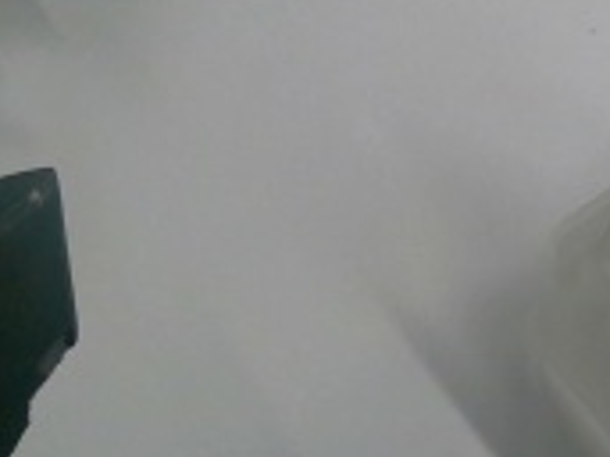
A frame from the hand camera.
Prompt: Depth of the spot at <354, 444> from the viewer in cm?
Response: 26 centimeters.

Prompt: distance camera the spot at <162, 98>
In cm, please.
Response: Depth: 33 centimeters.

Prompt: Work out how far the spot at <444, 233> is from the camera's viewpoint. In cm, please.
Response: It's roughly 29 centimeters from the lens.

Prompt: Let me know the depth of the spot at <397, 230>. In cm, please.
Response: It's 30 centimeters away.

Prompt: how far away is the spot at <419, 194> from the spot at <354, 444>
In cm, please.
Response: About 10 centimeters.

